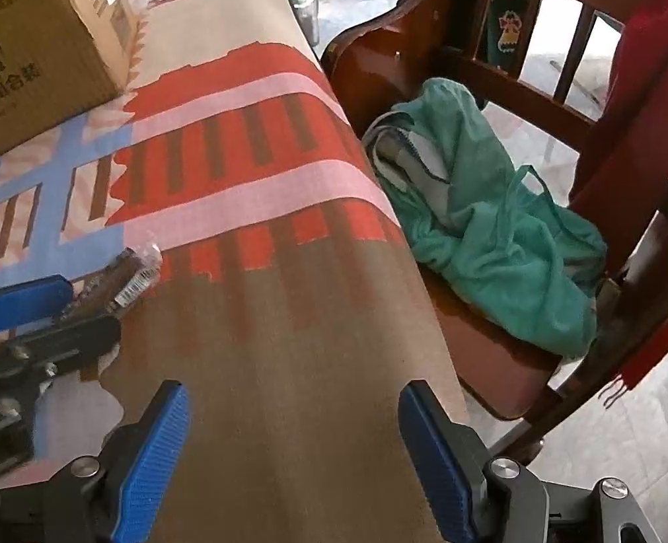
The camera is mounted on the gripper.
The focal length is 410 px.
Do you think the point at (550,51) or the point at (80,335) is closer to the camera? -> point at (80,335)
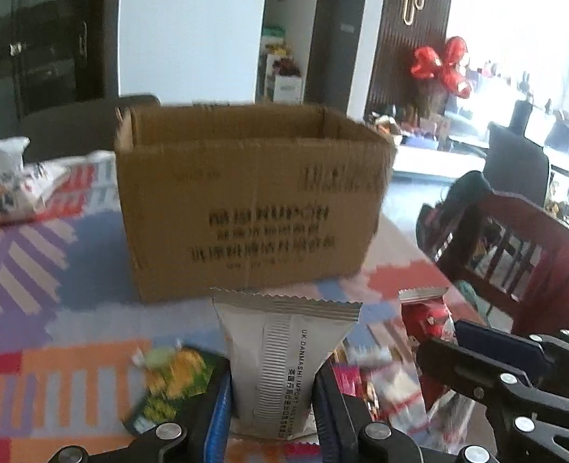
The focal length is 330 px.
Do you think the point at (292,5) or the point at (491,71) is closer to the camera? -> point at (491,71)
